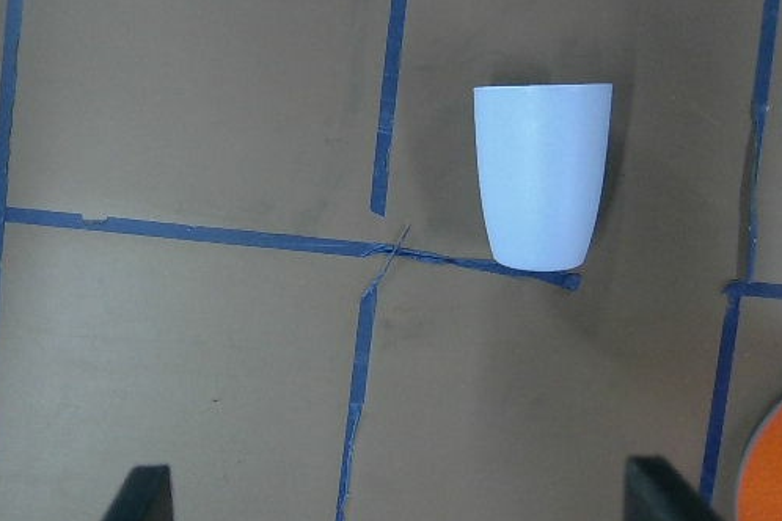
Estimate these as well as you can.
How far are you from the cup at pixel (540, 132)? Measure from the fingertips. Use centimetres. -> Right now, the cup at pixel (540, 132) is 28 cm from the gripper tips.
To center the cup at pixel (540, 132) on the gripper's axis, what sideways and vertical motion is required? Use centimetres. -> Aligning the claw with the cup at pixel (540, 132) in the gripper frame takes 10 cm right and 8 cm up.
